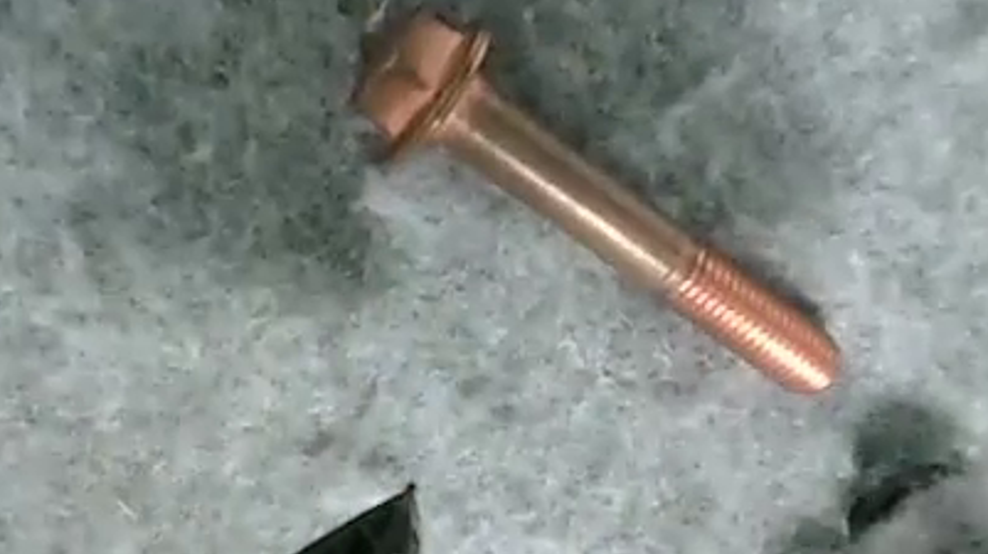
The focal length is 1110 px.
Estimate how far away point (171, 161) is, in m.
0.139
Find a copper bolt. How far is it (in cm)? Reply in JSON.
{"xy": [425, 94], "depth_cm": 13.4}
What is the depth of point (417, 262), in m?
0.147
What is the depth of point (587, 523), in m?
0.158
